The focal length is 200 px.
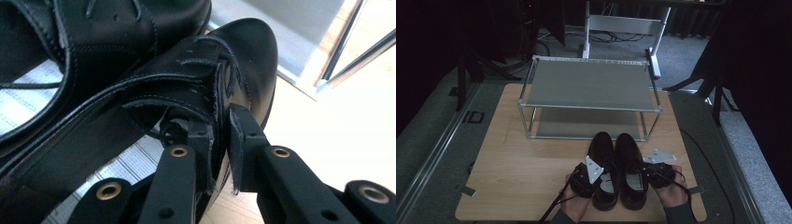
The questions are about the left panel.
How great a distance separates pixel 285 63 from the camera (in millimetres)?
245

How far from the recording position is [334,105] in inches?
9.21

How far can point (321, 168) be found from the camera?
19.8cm

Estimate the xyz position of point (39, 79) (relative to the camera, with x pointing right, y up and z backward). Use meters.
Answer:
(-0.148, 0.030, -0.189)

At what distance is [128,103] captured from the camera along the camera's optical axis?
97 millimetres

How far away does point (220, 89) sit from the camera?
0.094 m

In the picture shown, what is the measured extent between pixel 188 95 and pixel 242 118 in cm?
2.7

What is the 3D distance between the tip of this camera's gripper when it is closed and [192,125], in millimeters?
28

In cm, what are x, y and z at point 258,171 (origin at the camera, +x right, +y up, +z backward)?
(2.3, -2.2, -7.5)

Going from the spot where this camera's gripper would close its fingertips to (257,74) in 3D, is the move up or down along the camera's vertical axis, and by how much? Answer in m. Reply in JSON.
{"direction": "up", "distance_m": 0.038}

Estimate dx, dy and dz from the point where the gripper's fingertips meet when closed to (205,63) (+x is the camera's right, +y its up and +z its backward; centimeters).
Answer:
(-0.5, 3.1, 0.9)

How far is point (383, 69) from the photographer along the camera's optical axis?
0.896 feet

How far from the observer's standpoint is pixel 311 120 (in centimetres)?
22.0

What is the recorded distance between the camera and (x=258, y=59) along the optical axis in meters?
0.178

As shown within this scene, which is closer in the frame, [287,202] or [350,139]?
[287,202]

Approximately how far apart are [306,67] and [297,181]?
8.99 inches

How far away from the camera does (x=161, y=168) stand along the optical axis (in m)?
0.065

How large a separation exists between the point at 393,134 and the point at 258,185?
0.252 meters

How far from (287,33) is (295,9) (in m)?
0.054

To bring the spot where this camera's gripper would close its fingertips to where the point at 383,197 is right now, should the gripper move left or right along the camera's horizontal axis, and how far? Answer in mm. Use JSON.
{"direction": "right", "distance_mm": 42}

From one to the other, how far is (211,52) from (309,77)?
0.176 metres

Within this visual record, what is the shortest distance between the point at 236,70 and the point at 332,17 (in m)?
0.278

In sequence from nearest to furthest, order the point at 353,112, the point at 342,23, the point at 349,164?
the point at 349,164
the point at 353,112
the point at 342,23

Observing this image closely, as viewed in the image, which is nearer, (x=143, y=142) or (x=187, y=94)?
(x=187, y=94)

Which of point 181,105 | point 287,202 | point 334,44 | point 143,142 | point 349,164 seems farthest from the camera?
point 334,44

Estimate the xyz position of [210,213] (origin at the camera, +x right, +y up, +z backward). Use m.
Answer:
(0.011, -0.083, -0.166)

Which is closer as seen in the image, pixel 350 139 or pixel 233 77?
pixel 233 77
